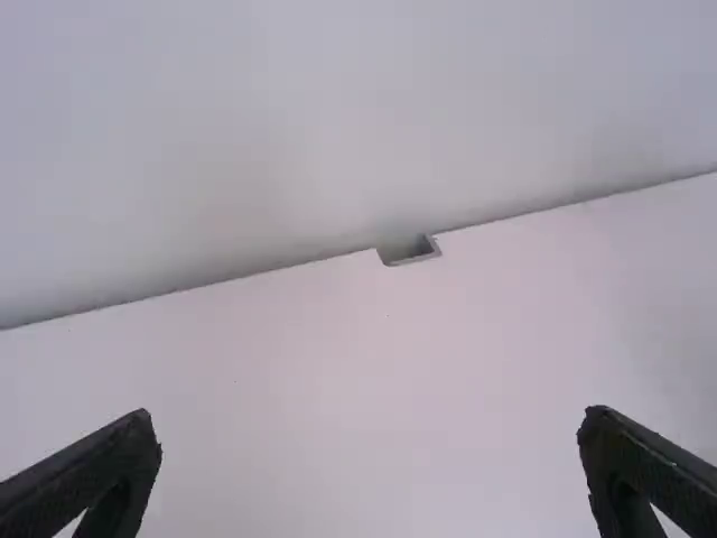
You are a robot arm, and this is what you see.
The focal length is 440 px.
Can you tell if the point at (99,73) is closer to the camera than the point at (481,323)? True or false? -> True.
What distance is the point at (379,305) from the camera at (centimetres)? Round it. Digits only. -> 42
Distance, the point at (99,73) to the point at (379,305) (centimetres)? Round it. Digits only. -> 28
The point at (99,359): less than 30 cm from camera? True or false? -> False.
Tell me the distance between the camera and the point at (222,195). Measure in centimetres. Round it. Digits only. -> 39
